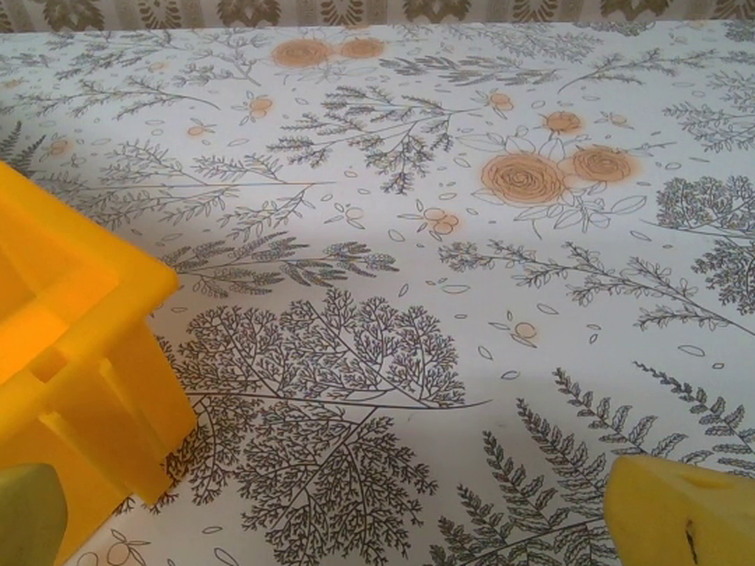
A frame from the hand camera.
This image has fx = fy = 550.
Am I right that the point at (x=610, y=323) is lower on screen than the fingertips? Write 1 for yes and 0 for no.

0.

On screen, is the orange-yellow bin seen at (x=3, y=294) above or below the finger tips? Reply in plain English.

The orange-yellow bin seen at (x=3, y=294) appears above the finger tips in the 2D image.

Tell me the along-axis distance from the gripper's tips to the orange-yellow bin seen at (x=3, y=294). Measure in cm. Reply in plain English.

Something like 12.7 centimetres.

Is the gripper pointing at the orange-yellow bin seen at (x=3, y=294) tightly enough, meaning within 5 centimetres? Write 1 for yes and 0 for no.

0

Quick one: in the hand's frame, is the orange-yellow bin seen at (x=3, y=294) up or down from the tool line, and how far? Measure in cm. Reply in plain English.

Move 2.6 centimetres down.

